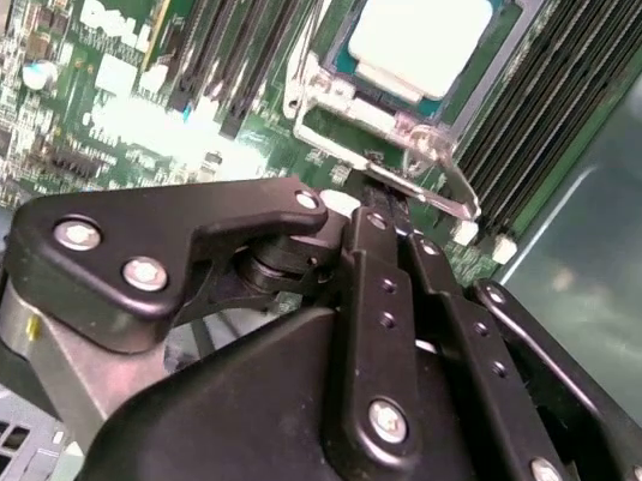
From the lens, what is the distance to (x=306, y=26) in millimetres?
174

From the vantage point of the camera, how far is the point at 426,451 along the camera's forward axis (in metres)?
0.07

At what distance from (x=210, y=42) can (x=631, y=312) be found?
6.83 inches

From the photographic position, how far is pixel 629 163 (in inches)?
6.94

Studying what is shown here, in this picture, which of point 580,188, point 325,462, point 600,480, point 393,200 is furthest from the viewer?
point 580,188

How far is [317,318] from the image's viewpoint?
0.09m

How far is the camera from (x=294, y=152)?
7.80 inches

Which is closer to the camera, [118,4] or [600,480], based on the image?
[600,480]

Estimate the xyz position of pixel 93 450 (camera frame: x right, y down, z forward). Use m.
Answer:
(-0.026, 0.024, 0.055)

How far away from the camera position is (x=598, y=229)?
0.588 feet

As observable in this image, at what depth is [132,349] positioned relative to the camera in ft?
0.23

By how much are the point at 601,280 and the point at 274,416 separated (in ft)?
0.49

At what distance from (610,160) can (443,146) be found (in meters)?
0.07

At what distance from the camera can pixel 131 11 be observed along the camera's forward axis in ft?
0.57

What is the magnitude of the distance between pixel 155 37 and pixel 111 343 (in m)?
0.11

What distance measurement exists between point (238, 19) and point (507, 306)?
0.444 ft

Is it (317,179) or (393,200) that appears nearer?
(393,200)

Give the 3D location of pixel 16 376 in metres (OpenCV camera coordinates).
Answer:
(-0.050, 0.022, 0.080)

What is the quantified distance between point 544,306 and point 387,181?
0.300 ft

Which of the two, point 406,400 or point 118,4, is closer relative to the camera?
point 406,400

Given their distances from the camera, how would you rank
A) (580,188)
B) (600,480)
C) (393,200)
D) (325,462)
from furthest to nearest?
1. (580,188)
2. (393,200)
3. (600,480)
4. (325,462)

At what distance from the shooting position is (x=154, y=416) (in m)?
0.06

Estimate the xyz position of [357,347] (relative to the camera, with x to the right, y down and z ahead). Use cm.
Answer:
(0.5, 1.6, 7.3)
